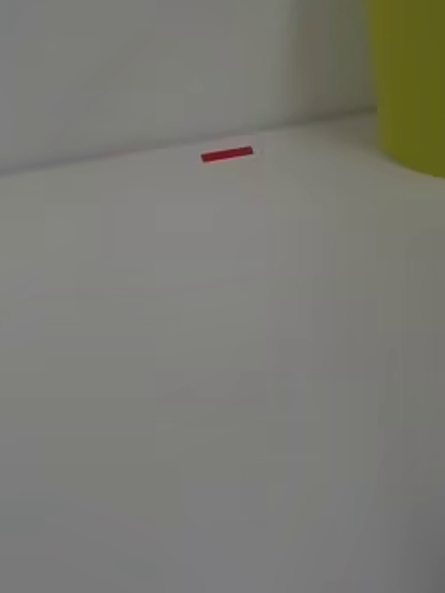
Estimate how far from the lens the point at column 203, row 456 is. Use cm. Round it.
30 cm
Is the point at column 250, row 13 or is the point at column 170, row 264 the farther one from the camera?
The point at column 250, row 13
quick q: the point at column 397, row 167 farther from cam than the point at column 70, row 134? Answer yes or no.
No
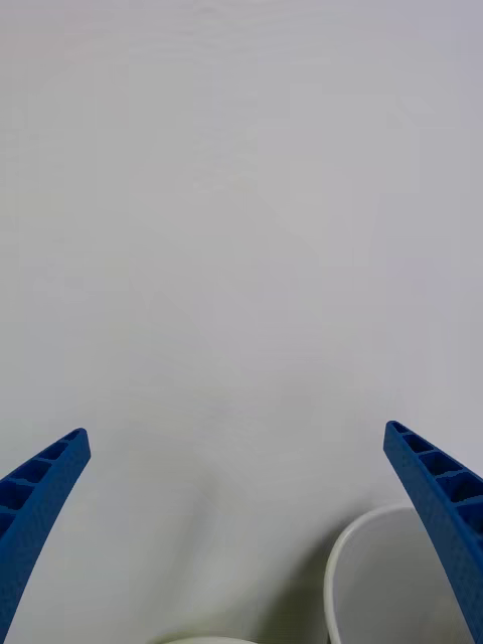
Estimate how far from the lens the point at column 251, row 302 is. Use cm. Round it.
29 cm
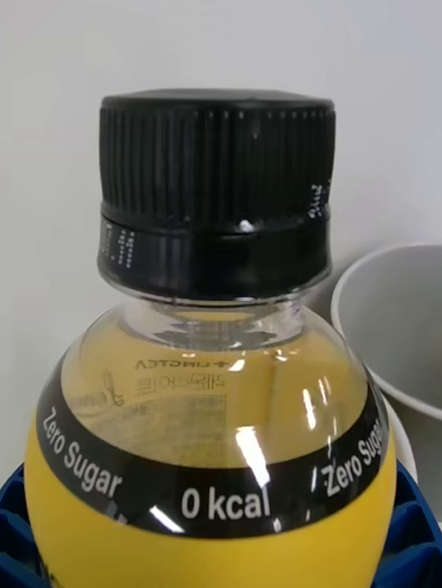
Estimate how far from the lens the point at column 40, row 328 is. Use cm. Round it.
29 cm
